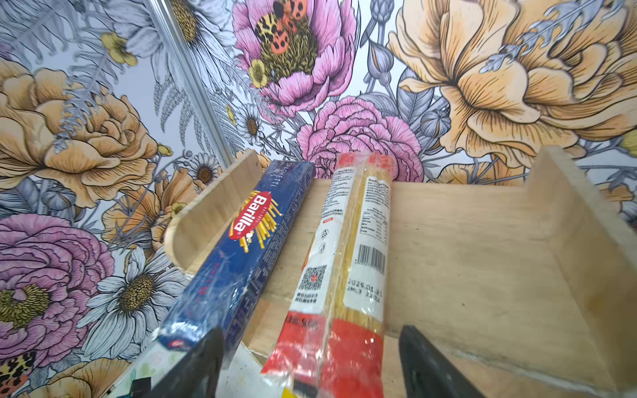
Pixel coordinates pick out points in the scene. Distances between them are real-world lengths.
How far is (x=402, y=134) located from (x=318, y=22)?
0.26 metres

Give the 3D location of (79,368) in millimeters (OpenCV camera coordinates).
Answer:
(-616, 388, 585)

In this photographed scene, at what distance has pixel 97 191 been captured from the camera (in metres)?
0.55

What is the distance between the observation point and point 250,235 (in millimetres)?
235

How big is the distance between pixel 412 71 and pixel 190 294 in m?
0.45

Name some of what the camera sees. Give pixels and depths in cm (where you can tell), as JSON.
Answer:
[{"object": "dark blue Barilla box", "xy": [247, 241], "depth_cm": 22.9}, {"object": "red-ended clear pack", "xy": [355, 258]}]

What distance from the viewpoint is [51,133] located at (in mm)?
471

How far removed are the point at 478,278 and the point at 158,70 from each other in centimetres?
81.2

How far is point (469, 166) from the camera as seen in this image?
428mm

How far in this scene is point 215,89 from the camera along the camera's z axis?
0.67 m

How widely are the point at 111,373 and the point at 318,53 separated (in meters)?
0.98

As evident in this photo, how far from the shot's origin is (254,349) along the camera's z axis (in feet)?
1.31

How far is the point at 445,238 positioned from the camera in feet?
0.77

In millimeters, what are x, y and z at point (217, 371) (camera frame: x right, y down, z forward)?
(-36, 58, 86)

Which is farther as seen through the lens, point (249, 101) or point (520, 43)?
point (249, 101)

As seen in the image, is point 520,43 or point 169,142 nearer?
point 520,43

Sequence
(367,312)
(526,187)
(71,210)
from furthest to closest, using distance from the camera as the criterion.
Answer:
(71,210) > (526,187) > (367,312)

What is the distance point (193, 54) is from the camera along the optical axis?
0.63 metres
